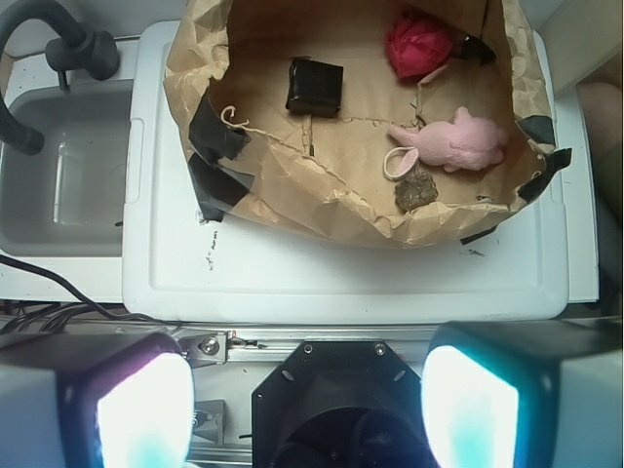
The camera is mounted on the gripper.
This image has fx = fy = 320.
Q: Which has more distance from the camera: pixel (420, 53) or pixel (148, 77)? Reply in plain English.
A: Pixel (148, 77) is more distant.
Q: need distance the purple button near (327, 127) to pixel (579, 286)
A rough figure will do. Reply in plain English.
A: This photo doesn't show any purple button.
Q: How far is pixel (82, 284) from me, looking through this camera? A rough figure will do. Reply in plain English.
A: 307mm, roughly.
